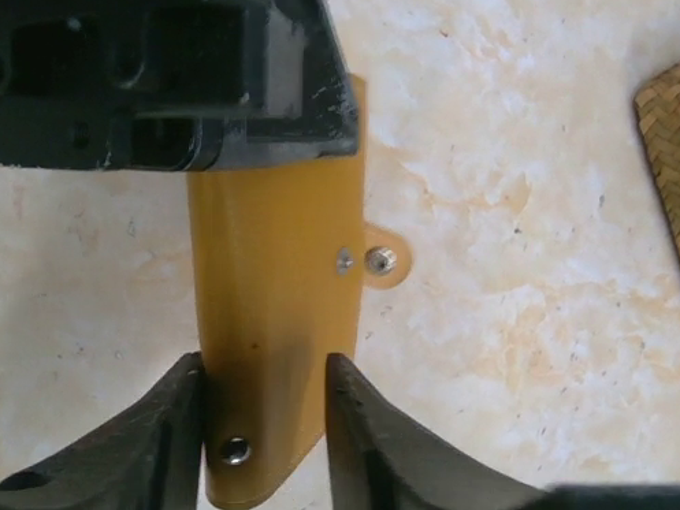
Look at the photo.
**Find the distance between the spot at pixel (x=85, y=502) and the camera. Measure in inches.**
2.3in

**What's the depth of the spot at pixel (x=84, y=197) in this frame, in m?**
0.204m

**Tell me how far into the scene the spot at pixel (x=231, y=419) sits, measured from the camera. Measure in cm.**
13.4cm

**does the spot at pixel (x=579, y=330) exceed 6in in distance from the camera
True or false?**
true

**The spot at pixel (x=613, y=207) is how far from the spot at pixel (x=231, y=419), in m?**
0.266m

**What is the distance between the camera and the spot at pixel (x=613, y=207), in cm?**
32.9cm

